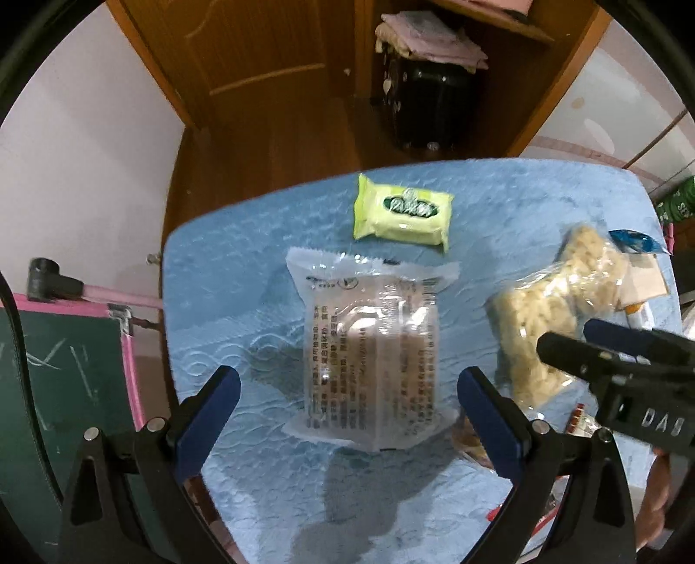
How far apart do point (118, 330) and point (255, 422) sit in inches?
12.94

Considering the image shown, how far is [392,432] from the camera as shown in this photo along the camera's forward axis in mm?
156

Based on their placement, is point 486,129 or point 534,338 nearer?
point 534,338

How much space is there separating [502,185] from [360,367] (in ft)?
0.64

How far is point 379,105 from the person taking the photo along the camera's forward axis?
100.9cm

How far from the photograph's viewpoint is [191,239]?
0.19 m

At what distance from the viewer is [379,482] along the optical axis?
0.512 ft

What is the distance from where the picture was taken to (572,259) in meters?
0.16

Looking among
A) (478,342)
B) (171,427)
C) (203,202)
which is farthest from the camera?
(203,202)

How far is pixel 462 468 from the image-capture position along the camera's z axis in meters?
0.15

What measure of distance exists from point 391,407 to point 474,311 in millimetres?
88

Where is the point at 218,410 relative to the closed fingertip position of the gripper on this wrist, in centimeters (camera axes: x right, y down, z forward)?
(-4.7, 0.9, -4.5)

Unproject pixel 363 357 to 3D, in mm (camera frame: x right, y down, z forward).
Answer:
(11, 39, 162)

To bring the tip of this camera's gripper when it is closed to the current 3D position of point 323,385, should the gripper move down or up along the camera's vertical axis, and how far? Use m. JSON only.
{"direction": "down", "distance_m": 0.023}

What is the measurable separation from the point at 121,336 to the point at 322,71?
3.996 feet

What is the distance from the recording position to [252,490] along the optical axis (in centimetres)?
15.7

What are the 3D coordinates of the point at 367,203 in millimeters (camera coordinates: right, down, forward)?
(15, -63, 177)

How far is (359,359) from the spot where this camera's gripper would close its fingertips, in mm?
34

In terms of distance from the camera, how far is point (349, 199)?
0.19 metres

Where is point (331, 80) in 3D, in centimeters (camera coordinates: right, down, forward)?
(-6.4, -97.5, 92.9)

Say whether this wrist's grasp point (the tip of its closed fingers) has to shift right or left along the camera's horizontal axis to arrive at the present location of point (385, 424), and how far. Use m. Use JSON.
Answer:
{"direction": "right", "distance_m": 0.026}

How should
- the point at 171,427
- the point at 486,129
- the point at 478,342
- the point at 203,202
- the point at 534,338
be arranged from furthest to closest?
the point at 203,202 → the point at 486,129 → the point at 478,342 → the point at 534,338 → the point at 171,427

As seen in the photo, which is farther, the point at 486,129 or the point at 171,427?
the point at 486,129

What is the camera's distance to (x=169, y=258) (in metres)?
0.19

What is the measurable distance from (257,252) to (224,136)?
1.20 metres

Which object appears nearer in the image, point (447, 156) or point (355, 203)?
point (355, 203)

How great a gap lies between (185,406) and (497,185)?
0.26 metres
